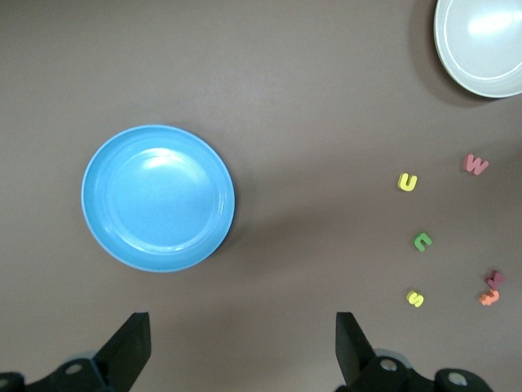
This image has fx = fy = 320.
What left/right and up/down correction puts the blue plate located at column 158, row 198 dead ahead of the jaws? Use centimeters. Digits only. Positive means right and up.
-13.4, 3.9

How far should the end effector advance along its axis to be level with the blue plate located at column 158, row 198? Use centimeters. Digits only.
27.3

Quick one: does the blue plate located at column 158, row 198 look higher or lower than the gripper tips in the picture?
higher

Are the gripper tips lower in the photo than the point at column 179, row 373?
no

